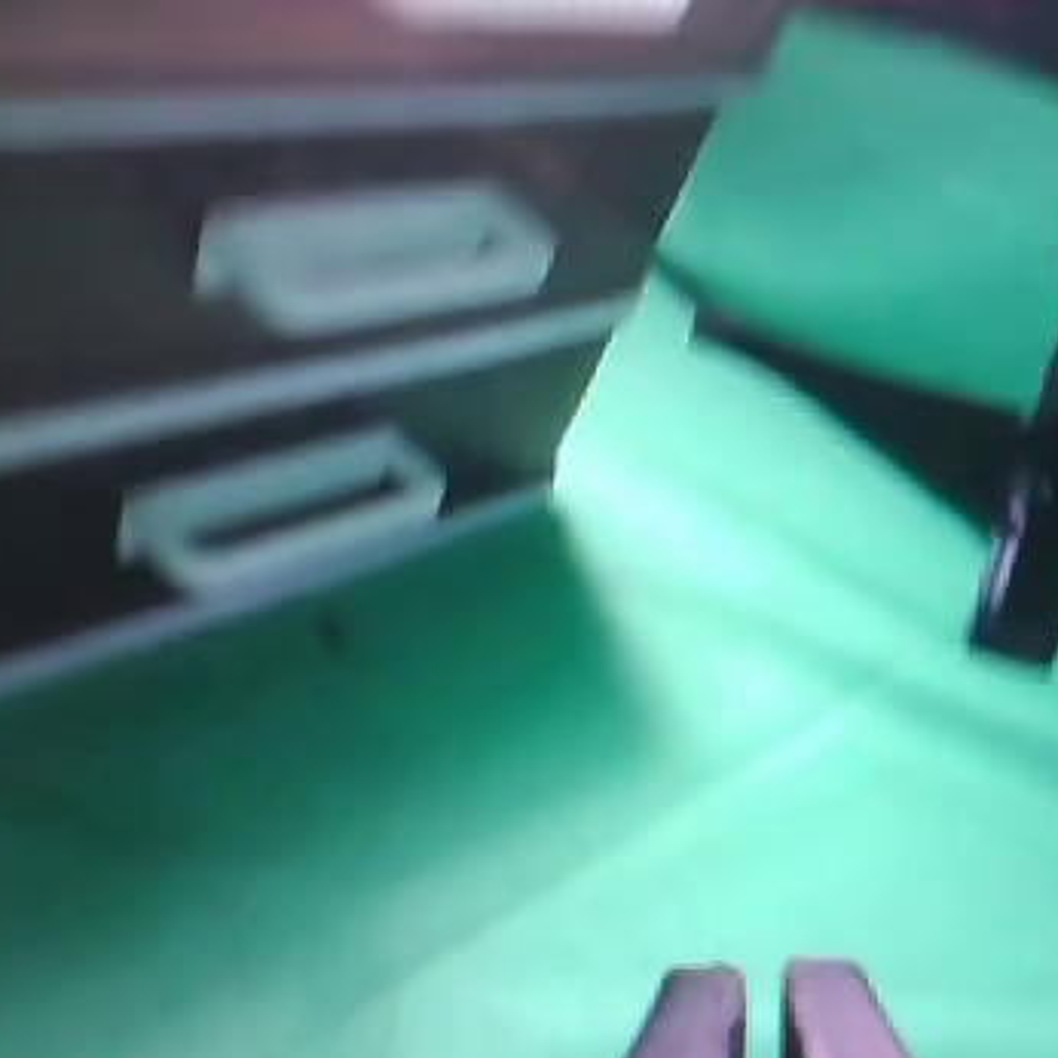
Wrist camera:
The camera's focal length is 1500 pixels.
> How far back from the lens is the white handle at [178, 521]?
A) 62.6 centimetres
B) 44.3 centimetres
B)
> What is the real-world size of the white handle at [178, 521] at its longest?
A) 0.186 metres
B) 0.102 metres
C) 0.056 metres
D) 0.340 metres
B)
